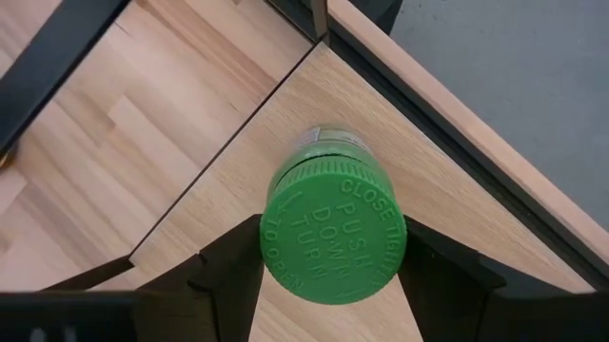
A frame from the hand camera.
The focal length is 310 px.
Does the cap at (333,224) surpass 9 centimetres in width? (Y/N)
N
